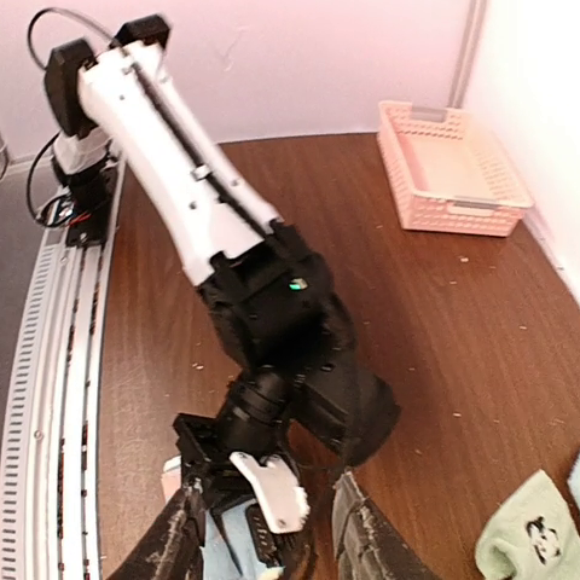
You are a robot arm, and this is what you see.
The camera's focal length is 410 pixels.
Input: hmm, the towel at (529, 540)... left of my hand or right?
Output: right
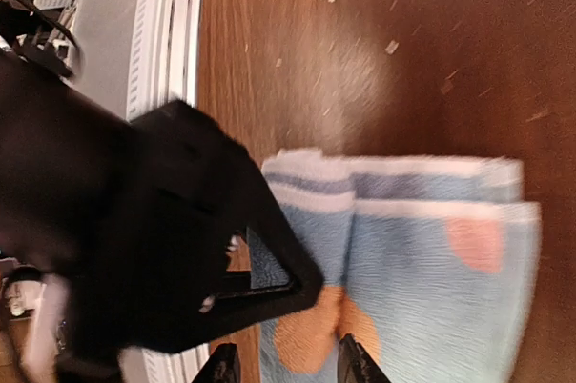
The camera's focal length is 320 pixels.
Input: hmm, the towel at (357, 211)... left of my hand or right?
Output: right
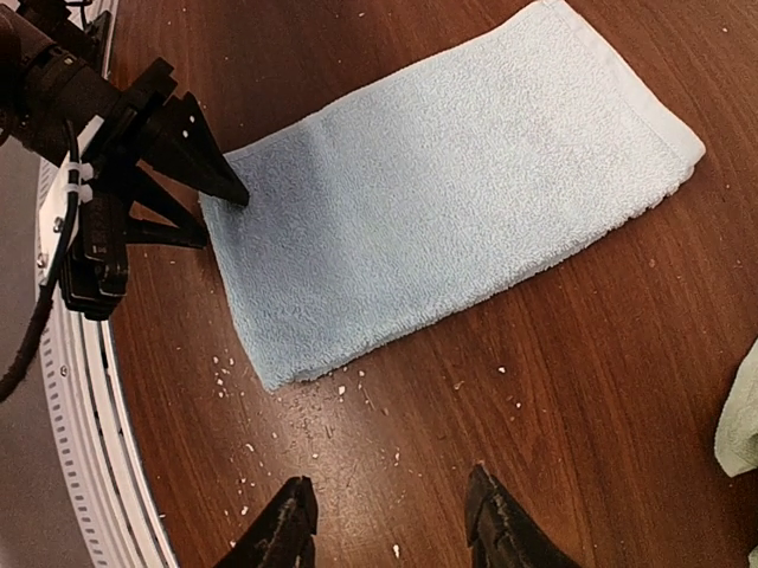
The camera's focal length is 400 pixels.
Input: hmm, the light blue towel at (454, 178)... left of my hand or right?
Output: right
